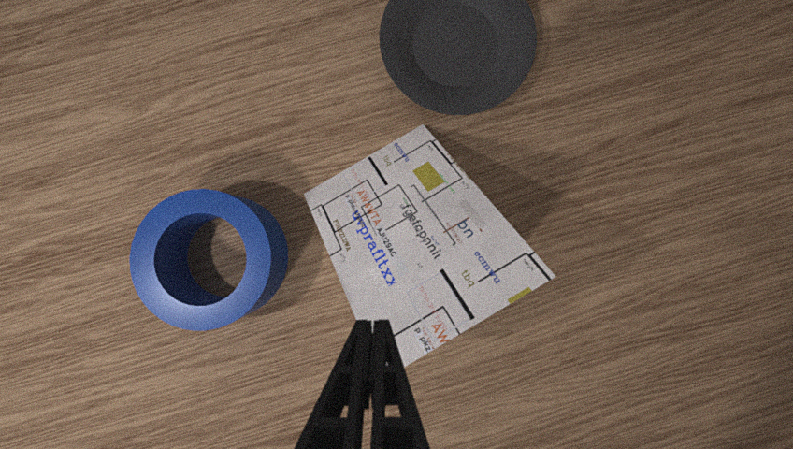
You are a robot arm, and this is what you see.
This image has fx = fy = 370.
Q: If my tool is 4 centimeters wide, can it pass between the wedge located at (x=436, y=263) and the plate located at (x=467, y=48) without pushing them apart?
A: No.
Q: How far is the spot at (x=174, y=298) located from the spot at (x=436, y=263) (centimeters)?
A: 21
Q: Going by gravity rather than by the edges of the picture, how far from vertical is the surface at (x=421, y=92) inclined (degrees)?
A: 68
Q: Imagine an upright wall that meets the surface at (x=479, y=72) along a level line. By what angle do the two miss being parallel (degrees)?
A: 89
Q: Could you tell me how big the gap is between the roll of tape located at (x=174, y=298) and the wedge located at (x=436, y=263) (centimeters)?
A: 3
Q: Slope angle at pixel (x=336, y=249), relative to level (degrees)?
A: 35
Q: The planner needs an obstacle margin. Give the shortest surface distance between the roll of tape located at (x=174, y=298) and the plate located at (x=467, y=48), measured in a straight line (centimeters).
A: 17
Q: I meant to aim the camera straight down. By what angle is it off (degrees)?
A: 2
